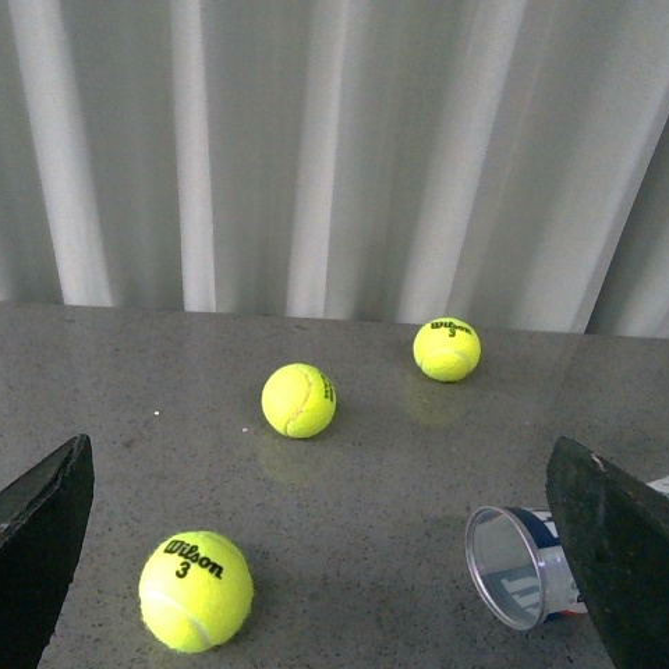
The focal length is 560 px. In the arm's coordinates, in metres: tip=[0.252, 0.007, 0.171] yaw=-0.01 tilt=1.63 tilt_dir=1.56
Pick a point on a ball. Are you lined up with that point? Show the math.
Ball: pixel (195, 588)
Where the gripper would land if it went straight down: below the picture
Error right in the picture: about -0.041 m
Error up in the picture: about 0.134 m
Picture right, in the arm's axes = (cos(yaw), sin(yaw)) = (cos(-0.01), sin(-0.01)) = (1.000, -0.010)
Picture up, in the arm's axes = (-sin(yaw), cos(yaw)) = (0.010, 1.000)
Move = error right * picture right + error up * picture up = -0.041 * (1.000, -0.010) + 0.134 * (0.010, 1.000) = (-0.040, 0.134) m
Target = tip + move = (0.252, 0.007) + (-0.040, 0.134) = (0.212, 0.141) m
Distance to move = sqrt((-0.040)^2 + 0.134^2) = 0.140 m
Lined up (within 0.02 m)? 0.140 >= 0.02, so no
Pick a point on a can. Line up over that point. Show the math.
Can: pixel (520, 598)
Where the gripper would land if it went straight down: below the picture
Error right in the picture: about 0.174 m
Error up in the picture: about 0.178 m
Picture right, in the arm's axes = (cos(yaw), sin(yaw)) = (cos(-0.01), sin(-0.01)) = (1.000, -0.010)
Picture up, in the arm's axes = (-sin(yaw), cos(yaw)) = (0.010, 1.000)
Move = error right * picture right + error up * picture up = 0.174 * (1.000, -0.010) + 0.178 * (0.010, 1.000) = (0.176, 0.176) m
Target = tip + move = (0.252, 0.007) + (0.176, 0.176) = (0.428, 0.183) m
Distance to move = sqrt(0.176^2 + 0.176^2) = 0.249 m
Already lined up (within 0.02 m)? 0.249 >= 0.02, so no
